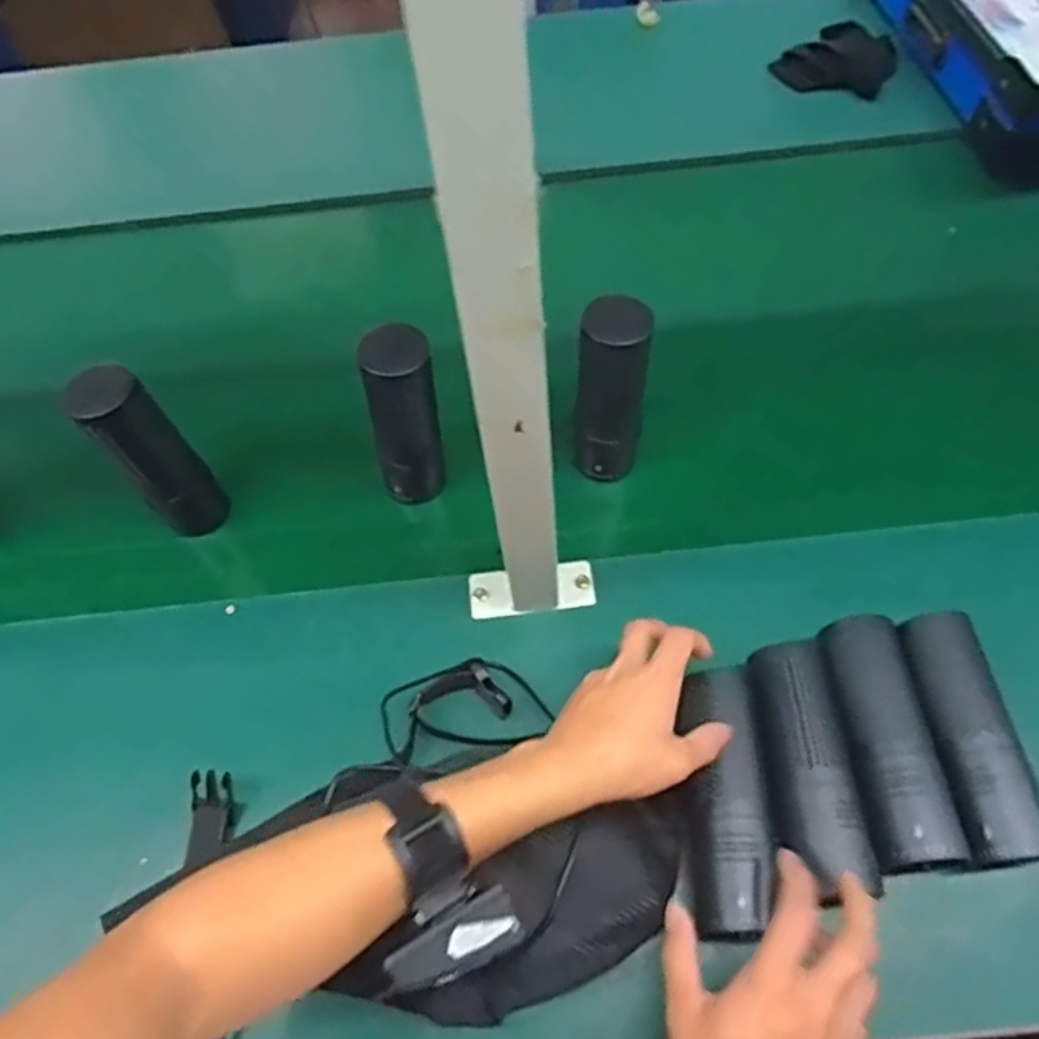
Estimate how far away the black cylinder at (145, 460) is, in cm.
63.2
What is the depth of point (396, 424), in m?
0.62
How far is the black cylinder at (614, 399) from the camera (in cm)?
63.4
